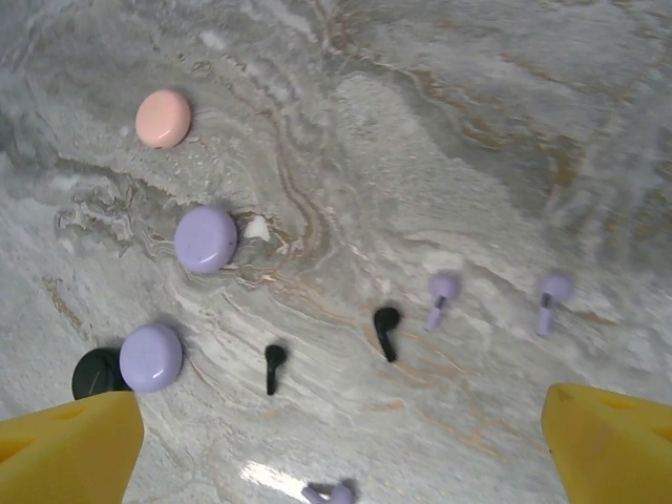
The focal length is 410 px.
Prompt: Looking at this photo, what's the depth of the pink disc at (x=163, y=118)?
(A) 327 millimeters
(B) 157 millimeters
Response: (A) 327 millimeters

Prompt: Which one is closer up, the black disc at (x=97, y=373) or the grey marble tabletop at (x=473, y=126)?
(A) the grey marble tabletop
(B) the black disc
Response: (A) the grey marble tabletop

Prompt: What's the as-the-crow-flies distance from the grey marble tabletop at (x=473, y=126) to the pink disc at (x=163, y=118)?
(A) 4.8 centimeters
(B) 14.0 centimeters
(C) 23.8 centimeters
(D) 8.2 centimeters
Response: (C) 23.8 centimeters

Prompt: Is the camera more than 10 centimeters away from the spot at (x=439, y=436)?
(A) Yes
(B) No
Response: (A) Yes

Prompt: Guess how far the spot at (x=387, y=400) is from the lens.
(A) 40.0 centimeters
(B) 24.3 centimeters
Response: (B) 24.3 centimeters

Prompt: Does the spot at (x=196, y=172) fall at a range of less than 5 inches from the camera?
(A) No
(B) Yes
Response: (A) No

